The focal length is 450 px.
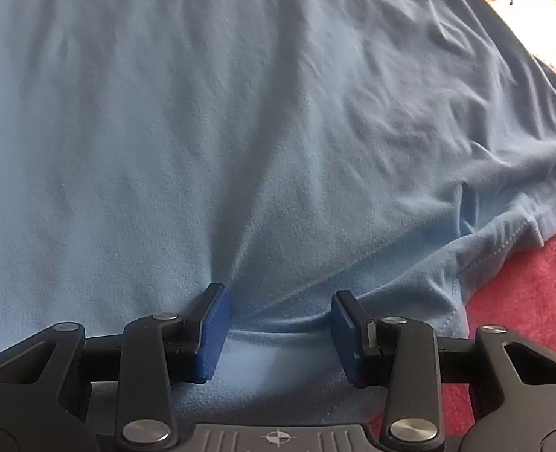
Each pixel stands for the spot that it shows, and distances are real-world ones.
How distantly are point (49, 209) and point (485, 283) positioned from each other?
18.5cm

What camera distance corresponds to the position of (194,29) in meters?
0.202

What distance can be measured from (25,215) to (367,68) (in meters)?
0.182

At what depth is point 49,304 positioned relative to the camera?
0.130 meters

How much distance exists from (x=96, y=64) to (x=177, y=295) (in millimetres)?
107

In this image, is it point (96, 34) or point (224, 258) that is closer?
point (224, 258)

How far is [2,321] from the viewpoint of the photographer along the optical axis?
121mm

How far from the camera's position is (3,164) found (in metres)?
0.142

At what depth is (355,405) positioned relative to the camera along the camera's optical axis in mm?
136

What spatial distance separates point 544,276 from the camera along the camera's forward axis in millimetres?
207

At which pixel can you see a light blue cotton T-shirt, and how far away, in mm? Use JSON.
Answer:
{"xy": [134, 87], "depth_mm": 177}

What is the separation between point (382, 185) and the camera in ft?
0.644

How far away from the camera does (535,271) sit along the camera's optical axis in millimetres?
206

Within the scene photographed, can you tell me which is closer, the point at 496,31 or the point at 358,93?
the point at 358,93

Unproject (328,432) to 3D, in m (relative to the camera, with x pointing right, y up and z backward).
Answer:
(0.008, -0.032, -0.064)

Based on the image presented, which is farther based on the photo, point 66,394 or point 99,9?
point 99,9

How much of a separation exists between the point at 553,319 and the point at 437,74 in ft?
0.516

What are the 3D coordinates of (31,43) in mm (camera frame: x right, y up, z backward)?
(-111, 80, -168)
